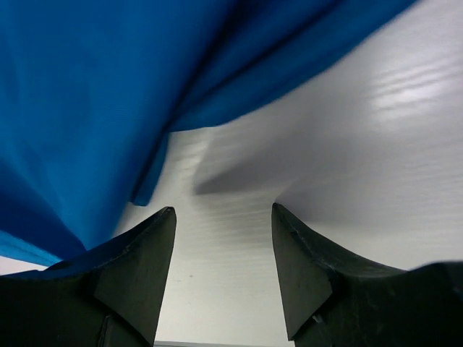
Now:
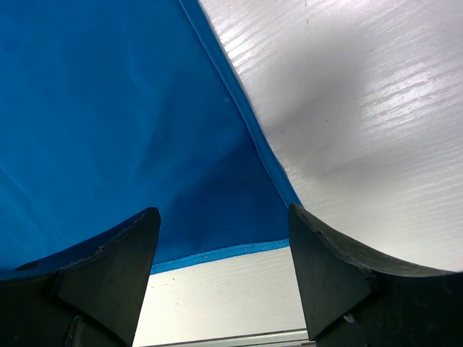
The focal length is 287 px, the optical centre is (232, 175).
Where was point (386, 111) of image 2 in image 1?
out of view
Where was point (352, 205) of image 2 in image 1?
out of view
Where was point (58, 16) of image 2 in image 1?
out of view
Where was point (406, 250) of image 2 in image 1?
out of view
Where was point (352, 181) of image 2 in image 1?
out of view
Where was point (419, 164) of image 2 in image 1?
out of view
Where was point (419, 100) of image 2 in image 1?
out of view
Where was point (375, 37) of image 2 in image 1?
out of view
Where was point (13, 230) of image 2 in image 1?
out of view
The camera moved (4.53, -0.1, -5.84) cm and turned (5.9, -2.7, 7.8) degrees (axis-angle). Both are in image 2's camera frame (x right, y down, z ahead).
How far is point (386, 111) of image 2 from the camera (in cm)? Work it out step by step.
Match in image 1: out of view, so can't triangulate
Estimated depth ~ 14.2 cm
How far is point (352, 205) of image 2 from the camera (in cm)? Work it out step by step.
Match in image 1: out of view, so can't triangulate
Estimated depth ~ 17.0 cm
